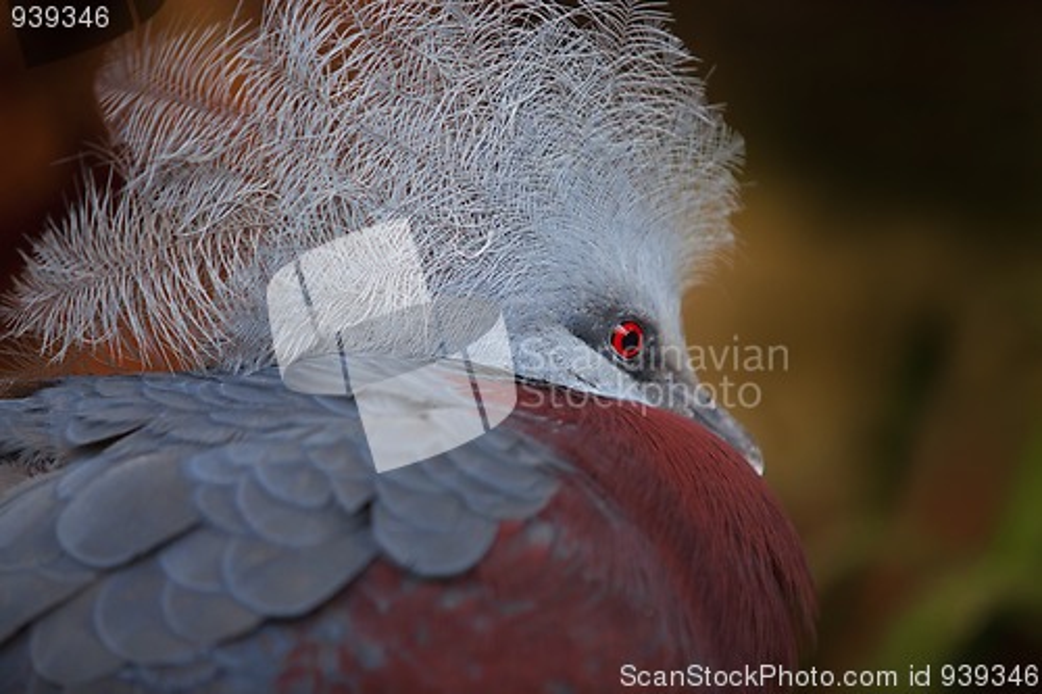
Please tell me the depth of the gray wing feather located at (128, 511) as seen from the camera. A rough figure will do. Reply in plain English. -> The estimated depth of the gray wing feather located at (128, 511) from the camera is 52cm.
